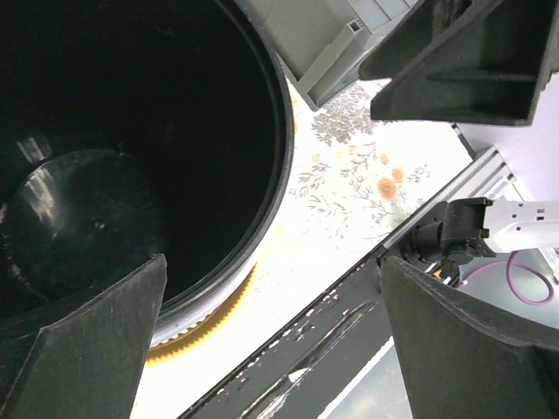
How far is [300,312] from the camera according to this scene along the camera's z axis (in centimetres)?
54.8

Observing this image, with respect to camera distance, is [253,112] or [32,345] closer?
[32,345]

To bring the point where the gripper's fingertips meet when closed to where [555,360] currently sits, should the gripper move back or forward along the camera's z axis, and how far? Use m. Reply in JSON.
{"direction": "back", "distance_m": 0.094}

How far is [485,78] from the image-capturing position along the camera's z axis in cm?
19.2

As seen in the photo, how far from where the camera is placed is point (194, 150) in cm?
35.0

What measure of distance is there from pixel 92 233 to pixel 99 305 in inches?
13.83

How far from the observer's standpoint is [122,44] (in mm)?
292

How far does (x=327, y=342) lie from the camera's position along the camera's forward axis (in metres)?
0.550

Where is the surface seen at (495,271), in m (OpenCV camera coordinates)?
(0.414, 0.118, 0.712)

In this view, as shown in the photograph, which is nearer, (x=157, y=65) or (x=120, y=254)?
(x=157, y=65)

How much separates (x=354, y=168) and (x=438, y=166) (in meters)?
0.198

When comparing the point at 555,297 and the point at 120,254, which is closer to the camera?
the point at 120,254

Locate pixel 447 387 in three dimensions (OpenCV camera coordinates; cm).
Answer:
(4.1, 4.4, 9.1)

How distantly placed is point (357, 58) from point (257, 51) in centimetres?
34.8

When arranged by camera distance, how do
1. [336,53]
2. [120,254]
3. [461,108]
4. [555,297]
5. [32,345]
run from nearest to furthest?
[32,345], [461,108], [120,254], [336,53], [555,297]

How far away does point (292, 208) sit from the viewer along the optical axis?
0.581 meters

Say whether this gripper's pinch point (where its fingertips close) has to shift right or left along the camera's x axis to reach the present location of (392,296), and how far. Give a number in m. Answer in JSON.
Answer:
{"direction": "right", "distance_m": 0.043}

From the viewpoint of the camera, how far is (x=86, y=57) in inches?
11.87

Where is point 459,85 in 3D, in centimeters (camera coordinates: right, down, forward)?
(9.7, -6.7, 20.2)

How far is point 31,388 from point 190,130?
11.49 inches

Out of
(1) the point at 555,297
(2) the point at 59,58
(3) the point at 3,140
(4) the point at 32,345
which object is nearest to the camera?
(4) the point at 32,345

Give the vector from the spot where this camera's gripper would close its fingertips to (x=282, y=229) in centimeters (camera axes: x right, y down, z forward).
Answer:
(0.7, 1.0, 42.0)

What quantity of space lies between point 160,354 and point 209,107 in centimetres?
31.8

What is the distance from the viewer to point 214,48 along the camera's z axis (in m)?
0.263

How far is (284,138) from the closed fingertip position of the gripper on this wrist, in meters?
0.099

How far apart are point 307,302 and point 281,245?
3.61 inches

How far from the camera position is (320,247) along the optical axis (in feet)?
1.917
